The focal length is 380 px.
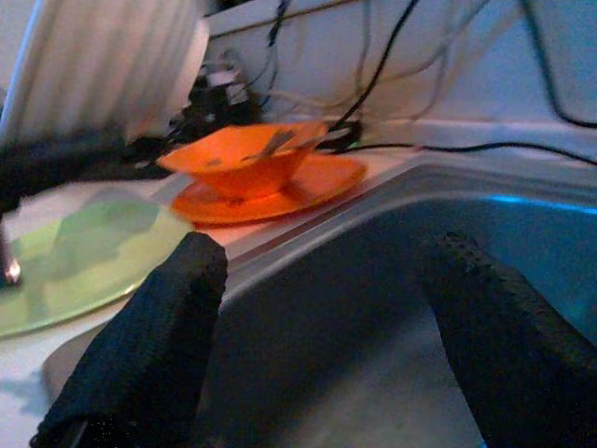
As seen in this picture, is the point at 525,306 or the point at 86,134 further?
the point at 86,134

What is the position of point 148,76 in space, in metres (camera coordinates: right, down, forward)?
(-0.072, -0.067, 0.177)

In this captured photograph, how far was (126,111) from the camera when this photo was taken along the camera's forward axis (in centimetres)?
17.9

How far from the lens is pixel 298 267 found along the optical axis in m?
0.320

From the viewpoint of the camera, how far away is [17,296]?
31.5 centimetres

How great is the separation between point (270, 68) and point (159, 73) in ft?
1.869

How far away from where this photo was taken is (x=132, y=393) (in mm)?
56

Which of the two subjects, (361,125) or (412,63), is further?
(361,125)

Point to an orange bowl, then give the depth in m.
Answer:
[238,163], 0.369 m

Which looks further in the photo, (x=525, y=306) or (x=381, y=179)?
(x=381, y=179)

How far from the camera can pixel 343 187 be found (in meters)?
0.401

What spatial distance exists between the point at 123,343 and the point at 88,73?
13.5cm

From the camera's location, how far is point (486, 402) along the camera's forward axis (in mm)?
73

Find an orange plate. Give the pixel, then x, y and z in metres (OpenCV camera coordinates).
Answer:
(308,182), at (0.010, -0.040, 0.440)

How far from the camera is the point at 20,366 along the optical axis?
0.240 metres

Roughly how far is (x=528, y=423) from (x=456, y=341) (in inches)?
0.85

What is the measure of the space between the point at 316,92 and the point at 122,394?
0.622 m

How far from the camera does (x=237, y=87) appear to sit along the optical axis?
73.3cm

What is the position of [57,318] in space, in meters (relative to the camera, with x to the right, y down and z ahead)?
(-0.174, 0.074, 0.264)
